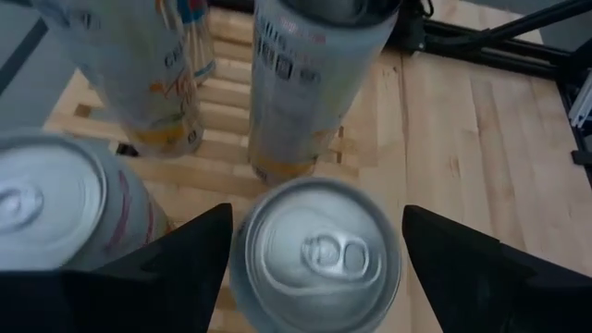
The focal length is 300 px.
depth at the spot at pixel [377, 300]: 10cm
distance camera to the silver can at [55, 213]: 9cm
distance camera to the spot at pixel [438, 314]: 9cm
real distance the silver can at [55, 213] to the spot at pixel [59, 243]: 1cm
